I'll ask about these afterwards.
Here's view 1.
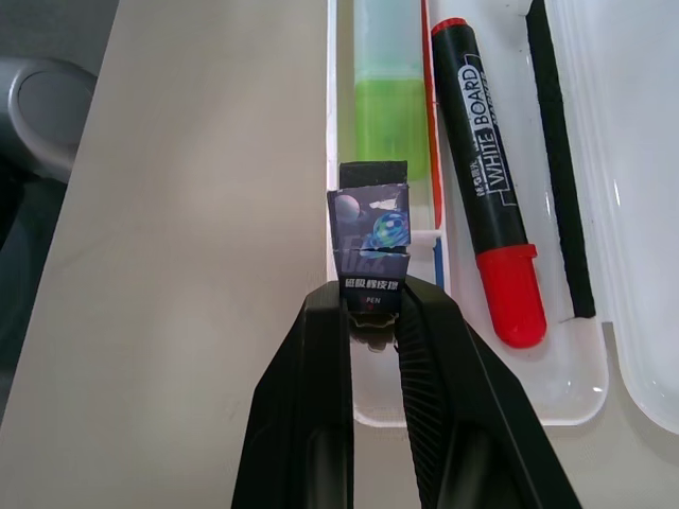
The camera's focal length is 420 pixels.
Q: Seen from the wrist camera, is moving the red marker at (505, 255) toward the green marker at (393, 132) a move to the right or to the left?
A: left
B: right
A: A
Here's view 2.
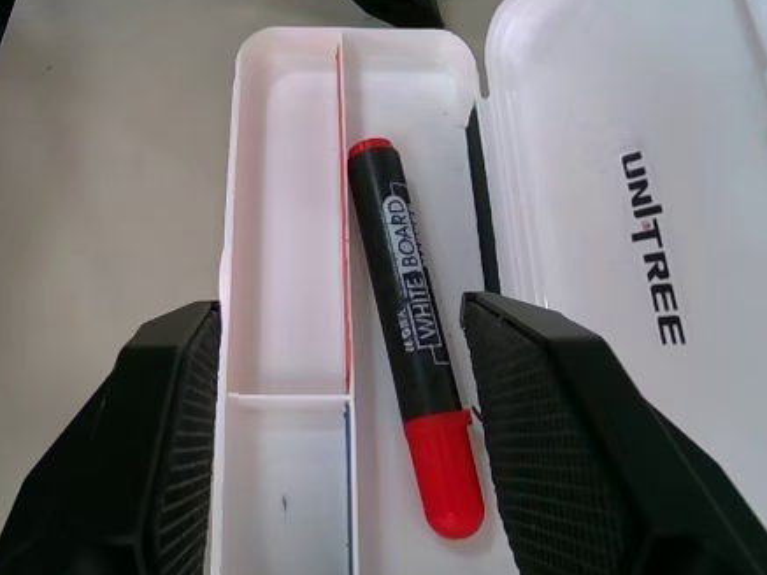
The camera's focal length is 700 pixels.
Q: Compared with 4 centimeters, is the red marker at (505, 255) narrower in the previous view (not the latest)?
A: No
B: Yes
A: B
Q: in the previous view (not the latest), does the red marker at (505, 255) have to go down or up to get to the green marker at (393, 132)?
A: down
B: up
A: B
